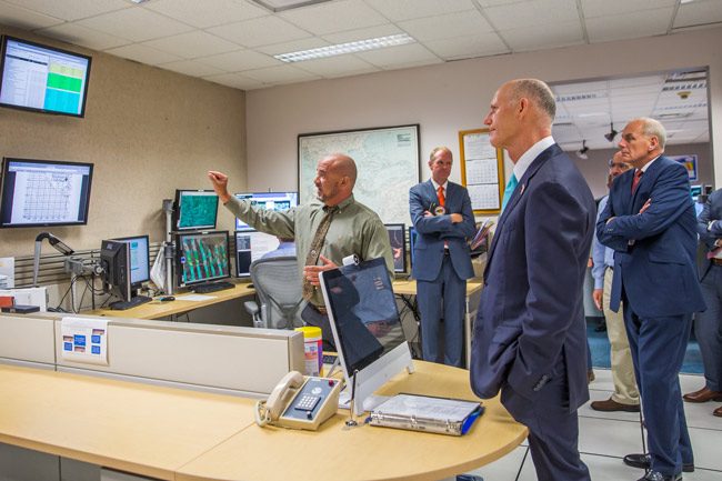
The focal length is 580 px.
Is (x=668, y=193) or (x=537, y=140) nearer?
(x=537, y=140)

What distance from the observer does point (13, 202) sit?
12.6ft

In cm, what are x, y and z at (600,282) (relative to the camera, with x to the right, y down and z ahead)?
(159, 28, 383)

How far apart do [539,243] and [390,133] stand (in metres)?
4.18

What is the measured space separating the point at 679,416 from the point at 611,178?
1.66 m

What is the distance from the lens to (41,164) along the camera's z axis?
3939mm

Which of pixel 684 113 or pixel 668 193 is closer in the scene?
pixel 668 193

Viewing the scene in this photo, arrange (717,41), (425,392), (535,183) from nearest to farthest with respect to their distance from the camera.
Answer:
(535,183) → (425,392) → (717,41)

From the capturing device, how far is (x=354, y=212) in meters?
2.92

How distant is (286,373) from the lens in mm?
1881

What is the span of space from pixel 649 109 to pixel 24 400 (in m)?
9.47

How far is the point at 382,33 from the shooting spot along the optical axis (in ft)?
14.4

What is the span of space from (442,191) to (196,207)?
2.38 m

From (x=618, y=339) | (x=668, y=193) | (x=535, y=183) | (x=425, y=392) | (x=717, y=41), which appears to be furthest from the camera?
(x=717, y=41)

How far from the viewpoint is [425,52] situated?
4.97m

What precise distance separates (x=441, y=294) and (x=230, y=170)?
2.98m

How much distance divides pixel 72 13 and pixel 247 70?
185 cm

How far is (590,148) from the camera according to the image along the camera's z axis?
49.2 ft

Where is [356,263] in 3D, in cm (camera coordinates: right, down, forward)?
(-2, 8, 198)

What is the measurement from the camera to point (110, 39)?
425cm

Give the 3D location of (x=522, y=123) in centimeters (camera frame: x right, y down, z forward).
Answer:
(49, -35, 175)

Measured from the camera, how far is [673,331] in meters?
2.53

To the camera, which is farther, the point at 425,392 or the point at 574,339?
the point at 425,392
